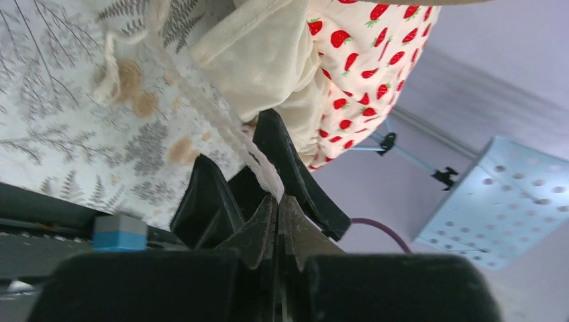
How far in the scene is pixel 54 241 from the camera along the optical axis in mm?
281

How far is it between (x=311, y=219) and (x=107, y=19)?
0.211 m

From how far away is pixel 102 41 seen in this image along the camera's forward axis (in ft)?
0.700

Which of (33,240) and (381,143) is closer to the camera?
(33,240)

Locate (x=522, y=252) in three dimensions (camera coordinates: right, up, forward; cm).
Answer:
(66.6, -24.9, 80.3)

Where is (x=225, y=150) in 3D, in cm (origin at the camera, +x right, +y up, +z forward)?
(-10.6, 2.4, 50.8)

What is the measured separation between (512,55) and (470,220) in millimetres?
421

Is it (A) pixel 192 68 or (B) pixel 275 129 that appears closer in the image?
(B) pixel 275 129

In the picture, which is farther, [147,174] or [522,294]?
[522,294]

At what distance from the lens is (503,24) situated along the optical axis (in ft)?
1.900

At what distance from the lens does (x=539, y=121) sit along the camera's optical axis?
715 millimetres

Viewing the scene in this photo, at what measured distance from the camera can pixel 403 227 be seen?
885mm

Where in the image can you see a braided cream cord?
[224,123]

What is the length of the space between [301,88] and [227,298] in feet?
0.739

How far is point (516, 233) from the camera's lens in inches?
30.23

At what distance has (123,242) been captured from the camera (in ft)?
1.121

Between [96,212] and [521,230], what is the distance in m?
0.954

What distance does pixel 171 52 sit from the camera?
27.8 centimetres
